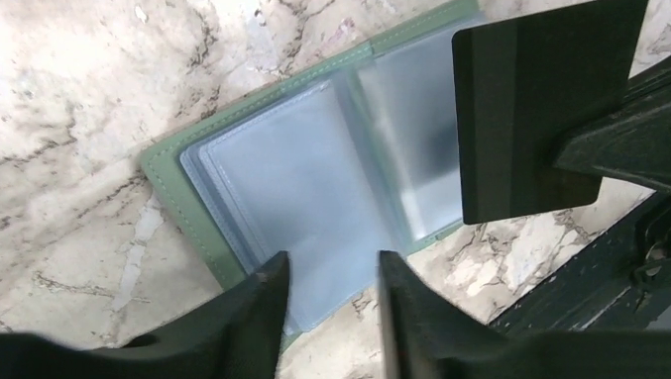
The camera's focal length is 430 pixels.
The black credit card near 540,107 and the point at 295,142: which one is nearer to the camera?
black credit card near 540,107
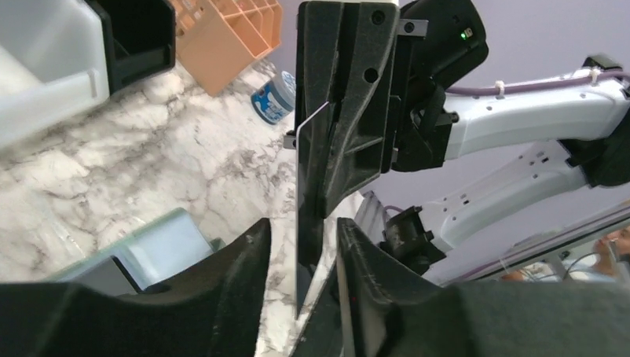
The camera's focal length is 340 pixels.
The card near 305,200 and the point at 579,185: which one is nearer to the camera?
card near 305,200
